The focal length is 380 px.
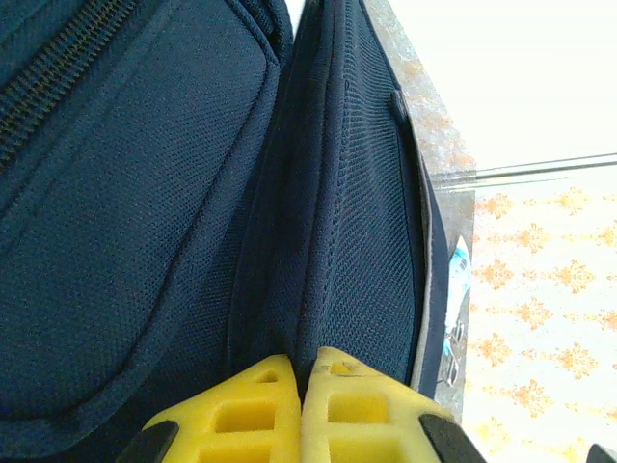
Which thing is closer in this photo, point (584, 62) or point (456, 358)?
point (584, 62)

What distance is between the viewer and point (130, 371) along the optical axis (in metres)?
0.097

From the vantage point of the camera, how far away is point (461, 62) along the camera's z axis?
20.28 inches

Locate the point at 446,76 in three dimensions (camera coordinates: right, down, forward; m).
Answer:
(0.208, -0.226, 0.547)

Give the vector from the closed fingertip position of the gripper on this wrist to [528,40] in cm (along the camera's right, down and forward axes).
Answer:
(27.7, -27.3, 37.1)

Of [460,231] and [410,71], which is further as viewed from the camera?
[460,231]

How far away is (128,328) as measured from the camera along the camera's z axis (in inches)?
3.91

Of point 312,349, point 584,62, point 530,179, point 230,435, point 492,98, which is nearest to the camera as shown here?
point 230,435

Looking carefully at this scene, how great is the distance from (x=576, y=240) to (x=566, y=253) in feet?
0.093

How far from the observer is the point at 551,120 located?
59.8 cm

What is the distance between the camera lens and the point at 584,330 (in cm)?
63.2

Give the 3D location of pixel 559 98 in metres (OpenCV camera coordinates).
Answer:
(0.376, -0.196, 0.551)

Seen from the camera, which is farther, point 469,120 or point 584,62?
point 469,120

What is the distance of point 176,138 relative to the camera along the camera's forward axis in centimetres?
11.2

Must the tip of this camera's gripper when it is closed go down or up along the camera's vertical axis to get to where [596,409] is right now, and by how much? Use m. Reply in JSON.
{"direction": "down", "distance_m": 0.247}

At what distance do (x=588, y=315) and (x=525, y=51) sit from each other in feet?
1.468

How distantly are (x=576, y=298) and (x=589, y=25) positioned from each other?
438 mm

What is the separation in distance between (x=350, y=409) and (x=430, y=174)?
0.512 m

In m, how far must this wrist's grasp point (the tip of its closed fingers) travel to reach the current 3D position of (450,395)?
0.604

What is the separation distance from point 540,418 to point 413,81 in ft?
1.937

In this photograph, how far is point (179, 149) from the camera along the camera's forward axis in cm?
11.2

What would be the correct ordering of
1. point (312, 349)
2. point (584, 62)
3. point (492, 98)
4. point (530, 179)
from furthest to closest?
1. point (530, 179)
2. point (492, 98)
3. point (584, 62)
4. point (312, 349)

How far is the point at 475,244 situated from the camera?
2.543ft

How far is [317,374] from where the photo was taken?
7.7 centimetres

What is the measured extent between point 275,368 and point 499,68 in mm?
573

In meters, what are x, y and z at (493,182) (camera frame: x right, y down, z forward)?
(0.388, -0.102, 0.772)

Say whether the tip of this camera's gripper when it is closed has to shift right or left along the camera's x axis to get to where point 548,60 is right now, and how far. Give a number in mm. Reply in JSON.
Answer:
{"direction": "right", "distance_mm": 317}
